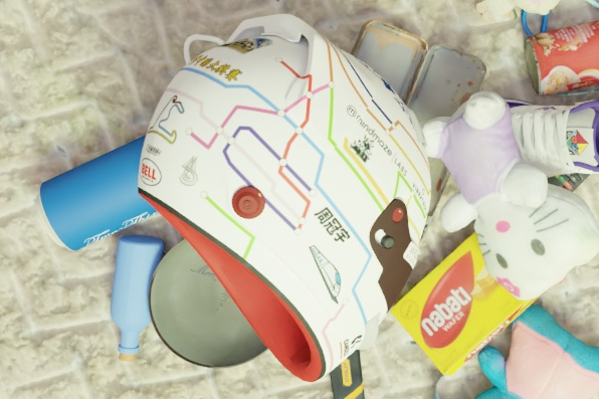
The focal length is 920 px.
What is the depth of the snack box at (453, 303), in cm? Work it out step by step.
Endpoints: (392, 315), (477, 239)
Actual size: about 12.2 cm
Apparent size = sqrt((477 - 392)^2 + (315 - 239)^2) = 114 px
Distance = focal length * actual size / apparent size = 920 * 12.2 / 114 = 98.5 cm
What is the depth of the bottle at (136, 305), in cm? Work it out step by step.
Endpoints: (143, 235), (127, 360)
Actual size: about 13.4 cm
Apparent size = sqrt((143 - 127)^2 + (360 - 235)^2) = 126 px
Distance = focal length * actual size / apparent size = 920 * 13.4 / 126 = 97.8 cm
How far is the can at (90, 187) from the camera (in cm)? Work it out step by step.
Endpoints: (40, 204), (140, 158)
Actual size: about 11.4 cm
Apparent size = sqrt((140 - 40)^2 + (204 - 158)^2) = 110 px
Distance = focal length * actual size / apparent size = 920 * 11.4 / 110 = 95.3 cm
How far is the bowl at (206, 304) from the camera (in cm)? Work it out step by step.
Endpoints: (166, 251), (245, 362)
Actual size: about 14.4 cm
Apparent size = sqrt((245 - 166)^2 + (362 - 251)^2) = 136 px
Distance = focal length * actual size / apparent size = 920 * 14.4 / 136 = 97.4 cm
